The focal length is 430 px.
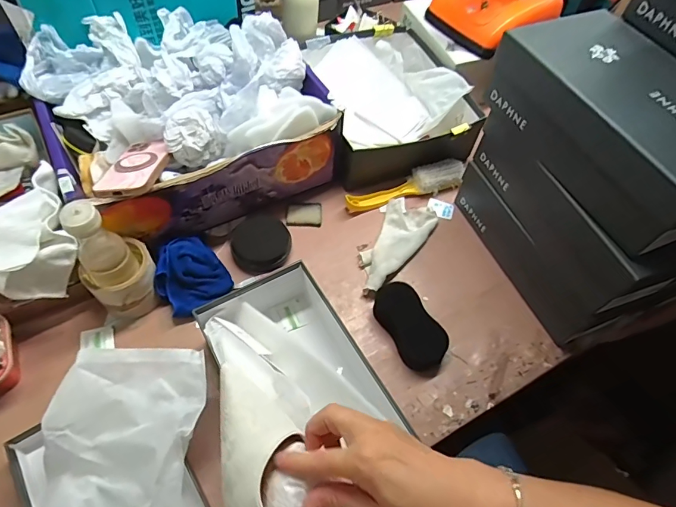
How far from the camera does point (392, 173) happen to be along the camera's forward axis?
0.803m

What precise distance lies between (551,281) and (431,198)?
0.854ft

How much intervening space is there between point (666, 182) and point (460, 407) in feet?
1.127

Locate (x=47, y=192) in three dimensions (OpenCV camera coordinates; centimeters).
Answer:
(-37.3, -7.8, 54.0)

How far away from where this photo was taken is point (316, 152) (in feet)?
2.214

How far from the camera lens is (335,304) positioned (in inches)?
25.02

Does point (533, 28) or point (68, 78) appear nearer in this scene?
point (533, 28)

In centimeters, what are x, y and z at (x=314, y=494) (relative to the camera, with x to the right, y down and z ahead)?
(-1.9, 18.8, 32.2)

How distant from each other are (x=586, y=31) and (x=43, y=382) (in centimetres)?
80.1

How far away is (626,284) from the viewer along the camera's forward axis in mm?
485

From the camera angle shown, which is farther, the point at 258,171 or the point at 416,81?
the point at 416,81

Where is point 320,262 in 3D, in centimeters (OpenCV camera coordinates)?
(-2.8, 1.5, 67.7)

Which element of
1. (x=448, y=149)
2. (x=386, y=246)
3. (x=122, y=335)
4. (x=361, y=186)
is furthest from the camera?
(x=361, y=186)

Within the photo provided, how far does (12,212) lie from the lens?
508 mm

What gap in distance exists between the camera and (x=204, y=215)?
655 millimetres

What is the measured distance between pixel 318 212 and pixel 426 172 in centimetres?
19.7

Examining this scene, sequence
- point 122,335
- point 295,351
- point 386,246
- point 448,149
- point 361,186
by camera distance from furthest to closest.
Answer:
point 361,186 > point 448,149 > point 386,246 > point 122,335 > point 295,351

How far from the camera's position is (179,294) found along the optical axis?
598 mm

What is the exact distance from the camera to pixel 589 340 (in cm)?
63.9

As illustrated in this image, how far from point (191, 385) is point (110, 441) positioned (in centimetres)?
10.0

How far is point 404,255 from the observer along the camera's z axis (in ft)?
2.202

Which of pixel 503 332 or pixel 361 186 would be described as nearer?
pixel 503 332

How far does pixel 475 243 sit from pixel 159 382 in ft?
1.722
